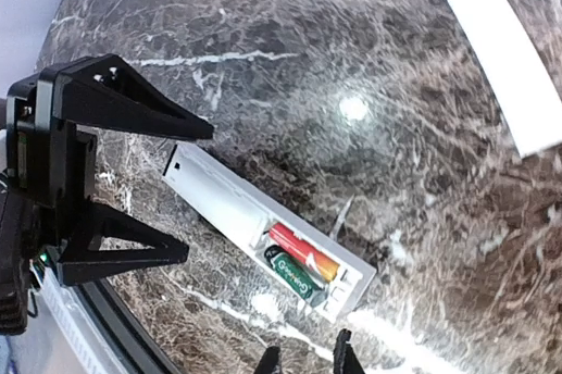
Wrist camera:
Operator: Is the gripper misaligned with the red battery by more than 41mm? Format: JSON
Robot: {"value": false}
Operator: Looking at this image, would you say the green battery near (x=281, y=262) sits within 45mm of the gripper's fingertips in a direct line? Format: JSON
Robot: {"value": false}
